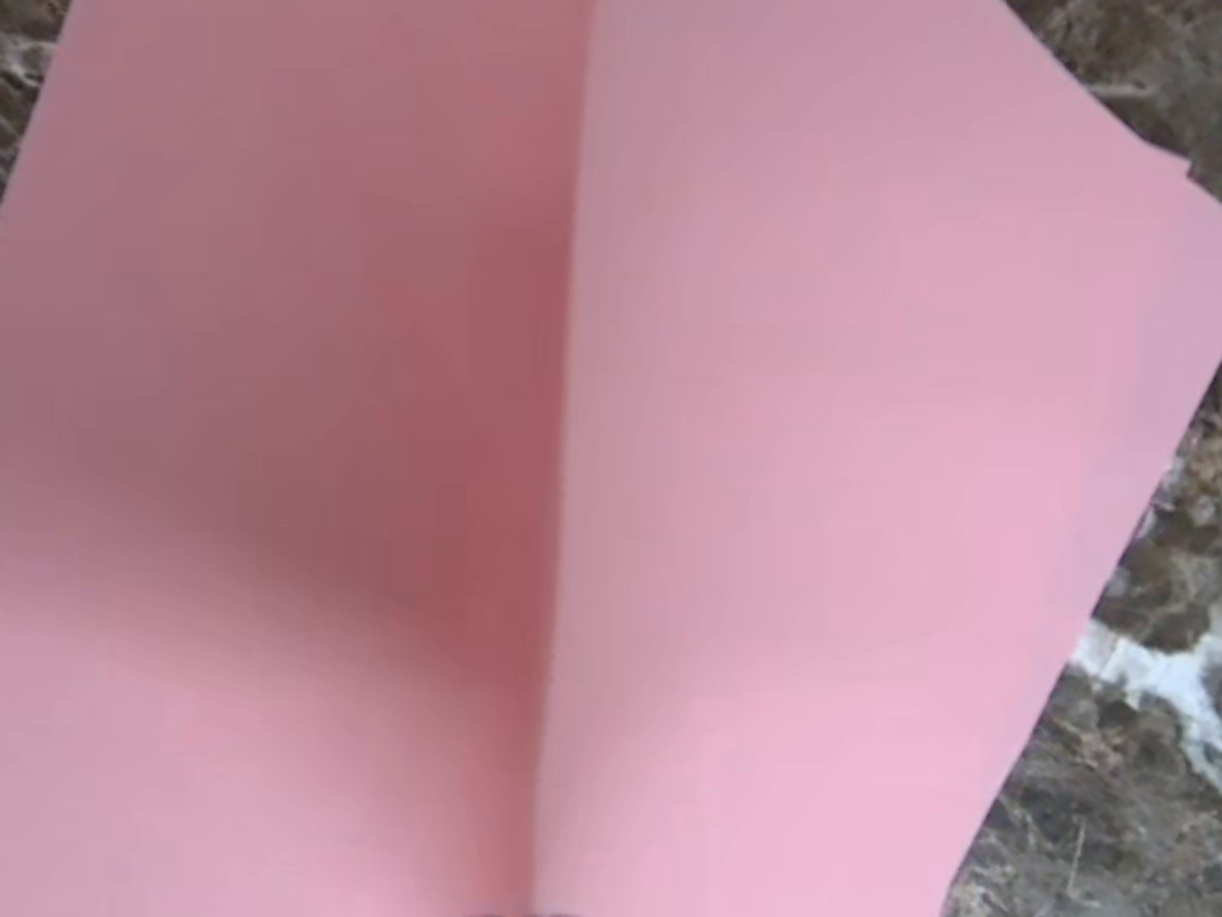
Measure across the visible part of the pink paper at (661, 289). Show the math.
Real size ≈ 20.4 cm
Opposite edges: (51, 76), (1166, 465)
Size in the image = √((1166 − 51)² + (465 − 76)²) = 1181 px
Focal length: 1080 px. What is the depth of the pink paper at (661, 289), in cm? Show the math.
Distance = focal length × real size ÷ size in the image = 1080 × 20.4 ÷ 1181 = 18.7 cm
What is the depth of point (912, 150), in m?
0.19
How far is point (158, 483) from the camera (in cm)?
17.3
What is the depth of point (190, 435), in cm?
17.4
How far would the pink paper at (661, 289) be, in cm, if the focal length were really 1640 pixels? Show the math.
Distance = focal length × real size ÷ size in the image = 1640 × 20.4 ÷ 1181 = 28.3 cm
